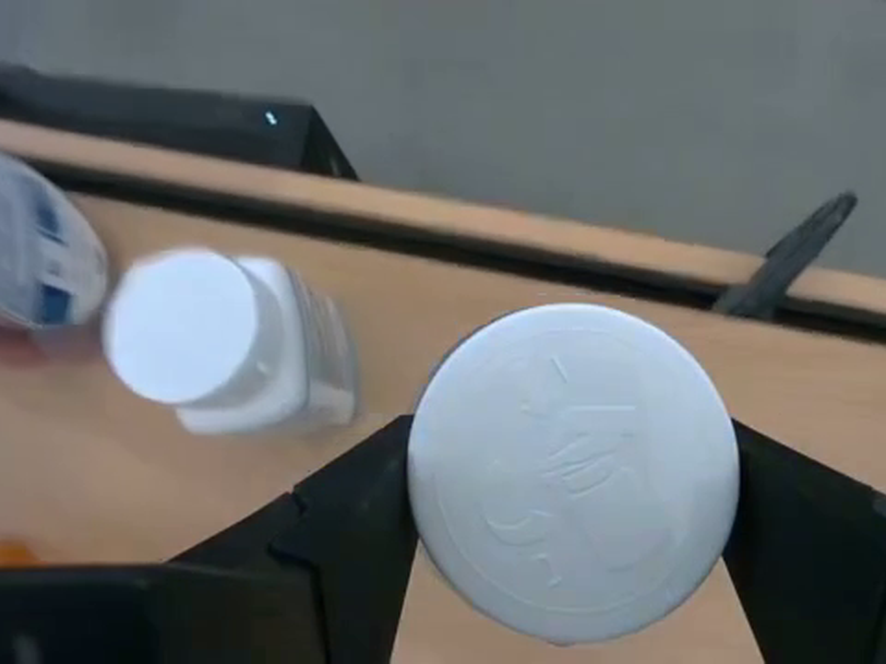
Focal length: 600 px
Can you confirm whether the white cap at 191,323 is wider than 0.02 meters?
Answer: yes
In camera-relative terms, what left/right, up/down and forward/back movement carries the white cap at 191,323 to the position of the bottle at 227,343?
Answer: 0.010 meters to the right; 0.005 meters down; 0.002 meters back
